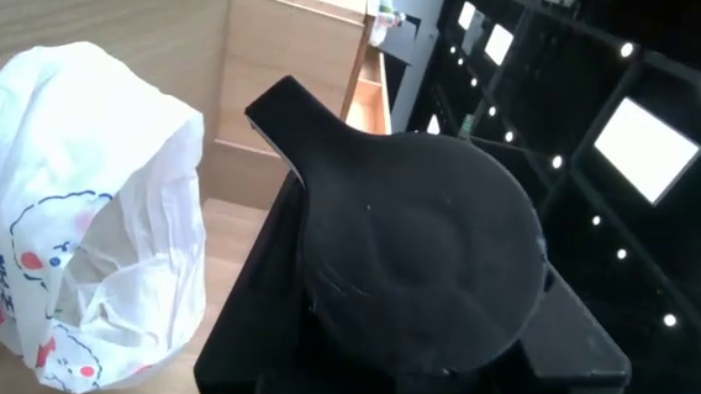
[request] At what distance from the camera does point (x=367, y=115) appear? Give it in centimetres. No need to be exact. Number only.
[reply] 151
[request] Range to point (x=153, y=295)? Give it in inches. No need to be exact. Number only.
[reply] 19
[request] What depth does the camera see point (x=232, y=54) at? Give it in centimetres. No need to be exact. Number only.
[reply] 75
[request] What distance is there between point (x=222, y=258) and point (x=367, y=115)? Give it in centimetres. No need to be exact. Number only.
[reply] 91
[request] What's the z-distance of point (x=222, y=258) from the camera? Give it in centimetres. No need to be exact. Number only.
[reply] 76
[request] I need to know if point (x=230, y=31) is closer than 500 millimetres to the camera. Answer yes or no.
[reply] no
